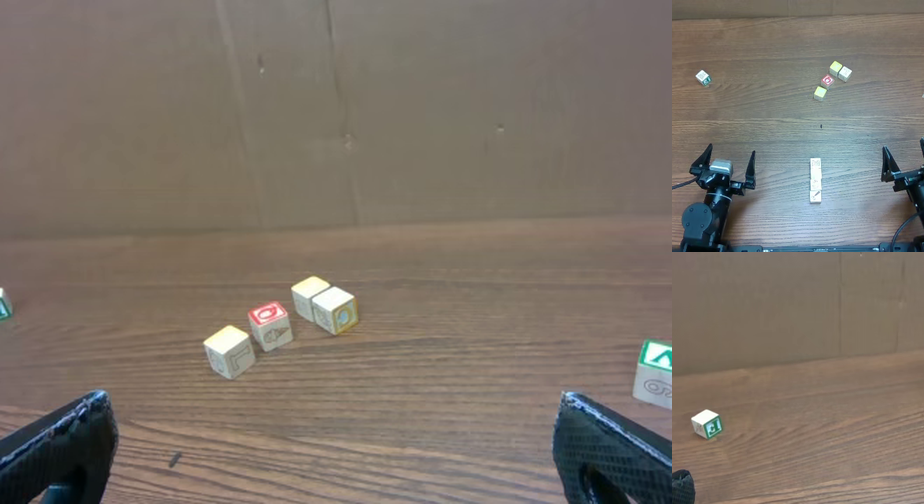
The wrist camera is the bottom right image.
Input: i need the depth for the white-and-green cube at <706, 423>
I need it in cm.
Output: 36.8 cm.
Input: I'm curious how wide the white-and-green cube at <706, 423> is. I need it in cm.
Output: 4.2 cm.
